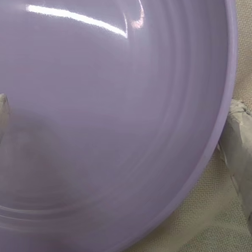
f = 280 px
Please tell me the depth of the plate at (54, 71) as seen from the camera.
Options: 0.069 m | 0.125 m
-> 0.125 m
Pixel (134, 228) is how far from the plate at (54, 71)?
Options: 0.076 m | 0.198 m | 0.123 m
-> 0.076 m
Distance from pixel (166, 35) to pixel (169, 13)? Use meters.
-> 0.008 m
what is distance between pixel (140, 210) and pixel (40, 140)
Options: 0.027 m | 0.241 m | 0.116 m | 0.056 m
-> 0.056 m
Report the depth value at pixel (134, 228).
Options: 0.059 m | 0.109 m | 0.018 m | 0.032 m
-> 0.109 m
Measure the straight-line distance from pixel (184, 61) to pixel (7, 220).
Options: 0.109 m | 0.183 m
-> 0.109 m
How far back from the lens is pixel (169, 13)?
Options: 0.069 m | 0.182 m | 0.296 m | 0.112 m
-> 0.112 m
